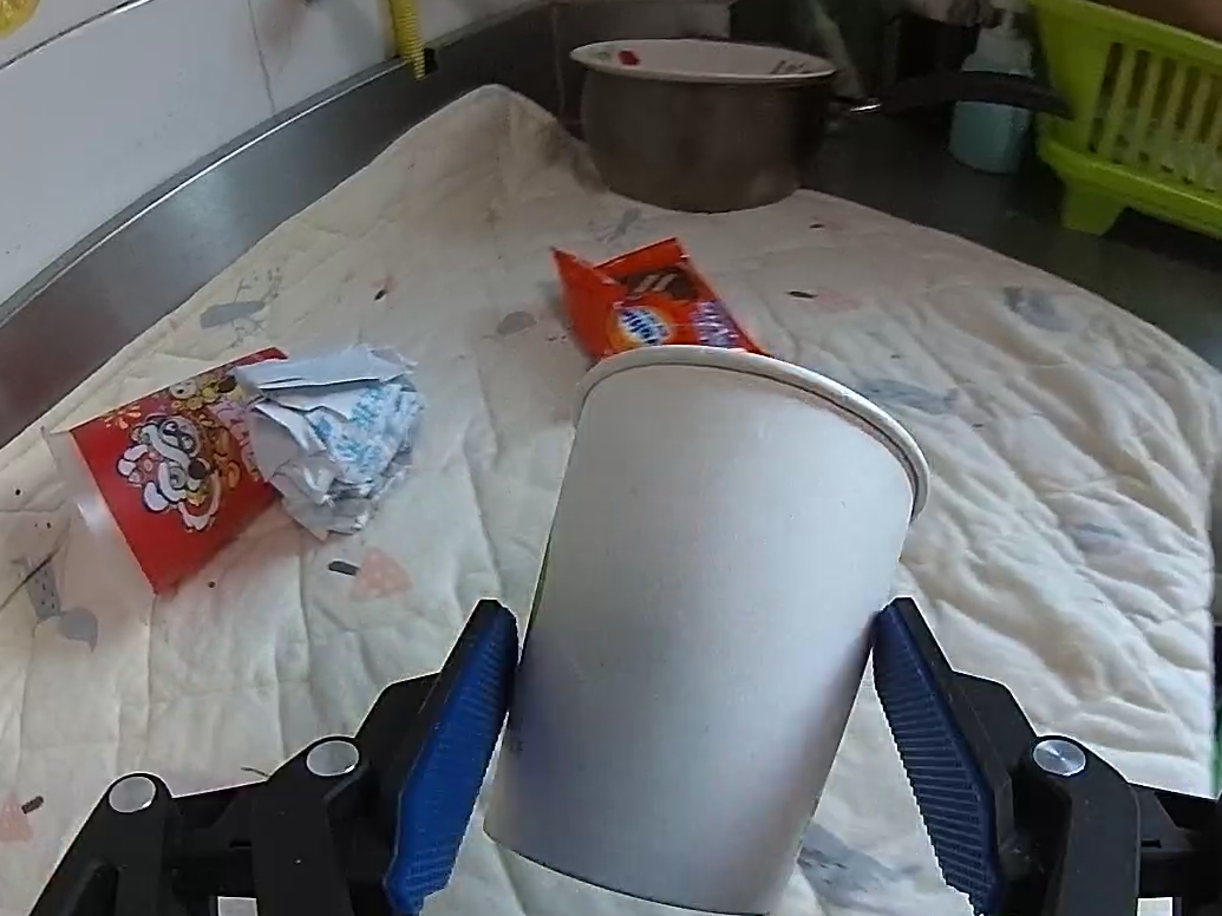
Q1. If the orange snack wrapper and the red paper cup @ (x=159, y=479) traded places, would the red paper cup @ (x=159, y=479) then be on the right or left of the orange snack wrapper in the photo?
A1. right

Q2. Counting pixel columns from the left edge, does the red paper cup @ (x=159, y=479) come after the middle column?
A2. no

